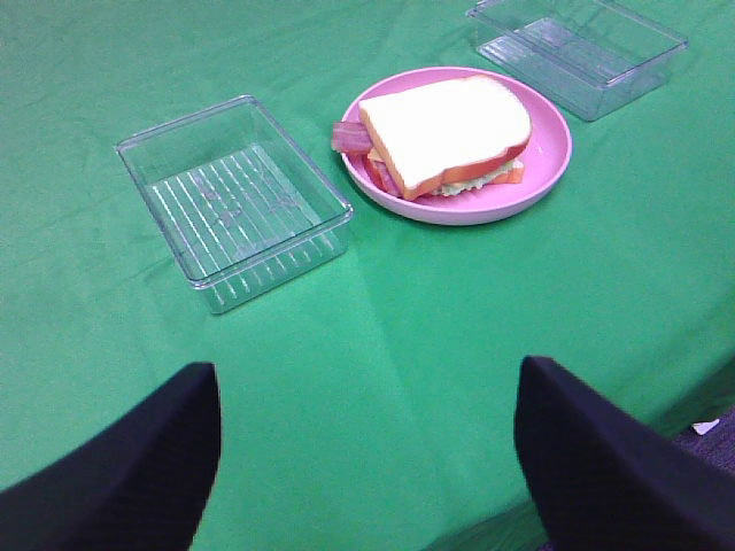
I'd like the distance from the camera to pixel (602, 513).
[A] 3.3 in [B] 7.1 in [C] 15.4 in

[A] 3.3 in

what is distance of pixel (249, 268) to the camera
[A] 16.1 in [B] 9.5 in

[A] 16.1 in

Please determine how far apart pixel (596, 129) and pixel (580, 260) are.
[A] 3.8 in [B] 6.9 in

[B] 6.9 in

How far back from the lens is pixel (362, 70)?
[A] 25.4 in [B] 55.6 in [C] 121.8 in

[A] 25.4 in

